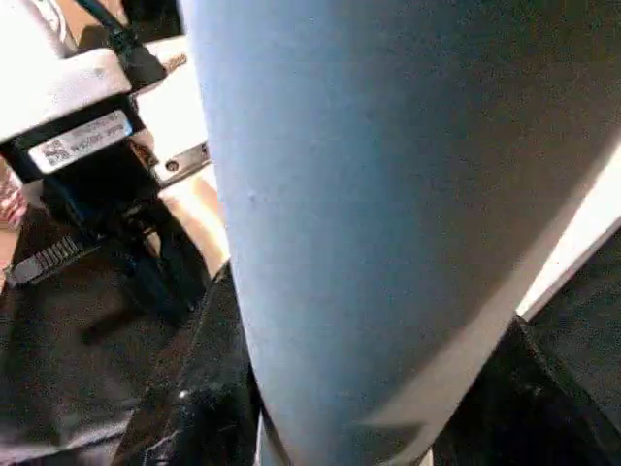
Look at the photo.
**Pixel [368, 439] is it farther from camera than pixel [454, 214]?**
yes

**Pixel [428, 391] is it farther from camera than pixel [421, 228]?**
yes

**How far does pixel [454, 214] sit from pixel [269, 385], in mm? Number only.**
49

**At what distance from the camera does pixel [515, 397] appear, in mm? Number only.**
67

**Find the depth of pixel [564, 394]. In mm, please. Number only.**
63

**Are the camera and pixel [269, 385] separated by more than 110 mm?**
no

